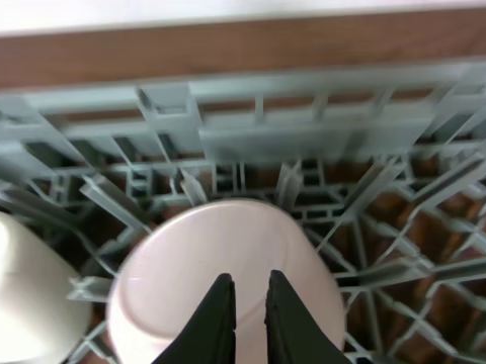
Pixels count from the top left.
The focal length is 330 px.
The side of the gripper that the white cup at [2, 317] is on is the left.
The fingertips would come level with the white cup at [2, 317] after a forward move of 3.6 centimeters.
